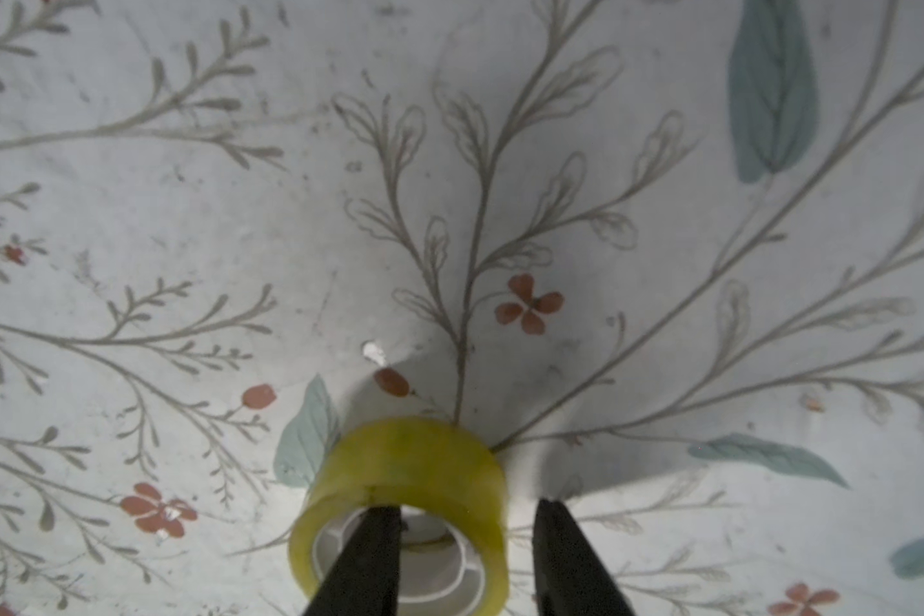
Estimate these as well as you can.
* **TCP correction for the tape roll @ (410, 463):** 0.01 meters to the left; 0.02 meters up
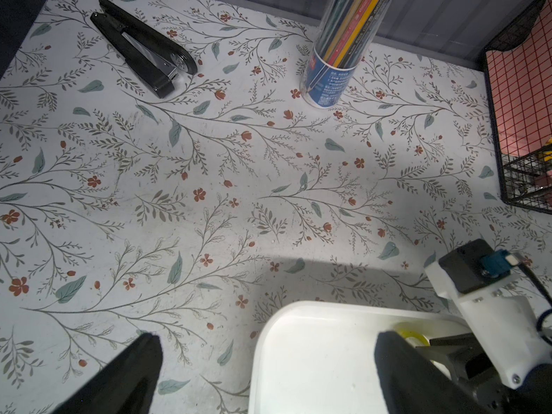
* **TCP correction for the black stapler @ (152, 54):** 0.16 meters to the left; 0.12 meters up
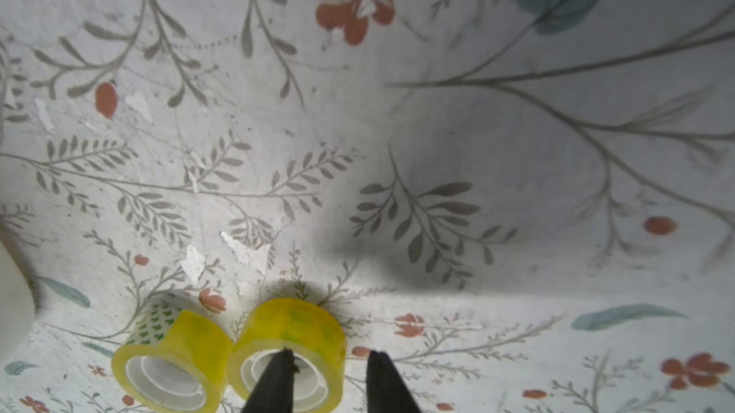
* **TCP correction for the tape roll @ (171, 376):** 0.08 meters to the left; 0.04 meters down
